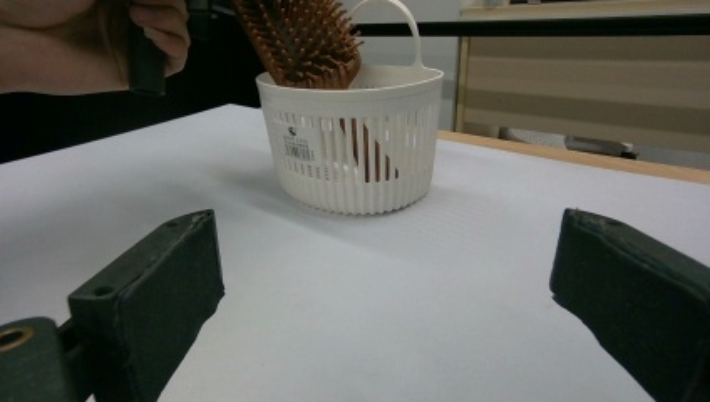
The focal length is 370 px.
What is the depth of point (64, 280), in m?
0.240
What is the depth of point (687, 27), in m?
0.777
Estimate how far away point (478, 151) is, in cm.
40.9
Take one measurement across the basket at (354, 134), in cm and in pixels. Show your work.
True size ≈ 13.8 cm
Opposite edges: (268, 129), (440, 92)
Size in the image = √((440 − 268)² + (129 − 92)²) = 176 px
